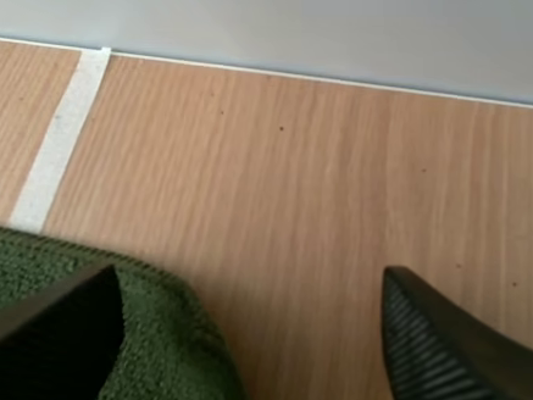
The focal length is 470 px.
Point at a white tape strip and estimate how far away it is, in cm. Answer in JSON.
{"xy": [57, 143], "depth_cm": 15.7}
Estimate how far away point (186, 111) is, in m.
0.16
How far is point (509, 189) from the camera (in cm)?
13.5
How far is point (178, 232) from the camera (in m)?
0.14
